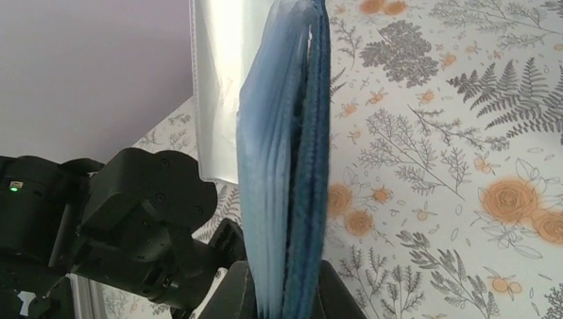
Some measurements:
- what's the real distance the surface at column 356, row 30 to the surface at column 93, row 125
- around 463 millimetres
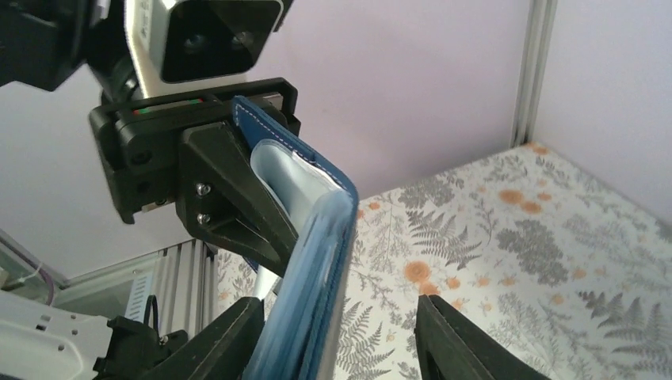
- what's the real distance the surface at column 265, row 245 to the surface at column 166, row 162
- around 57 millimetres
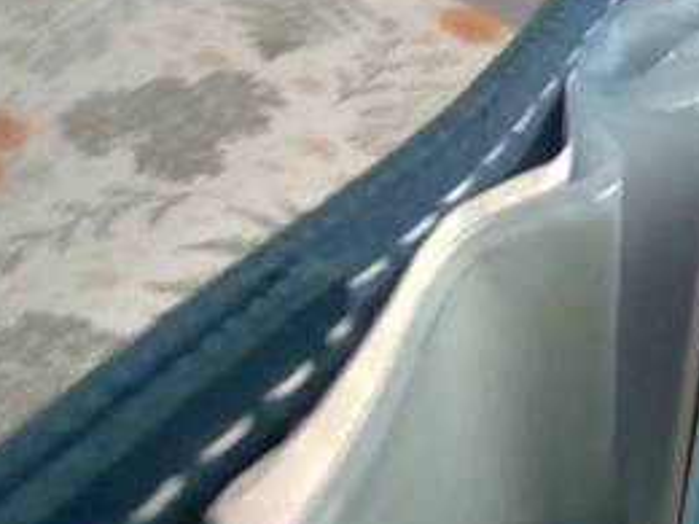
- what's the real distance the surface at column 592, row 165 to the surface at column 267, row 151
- around 619 millimetres
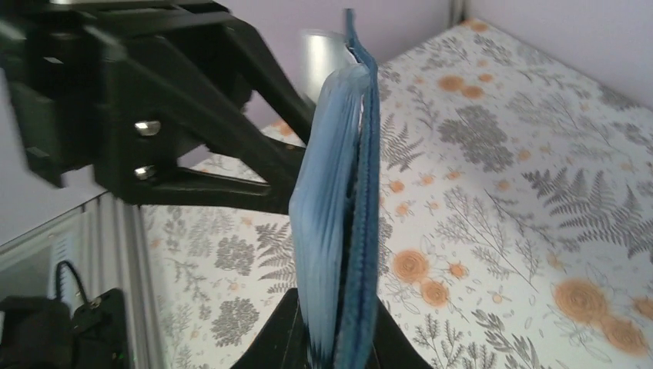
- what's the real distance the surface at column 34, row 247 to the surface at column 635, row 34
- around 952 millimetres
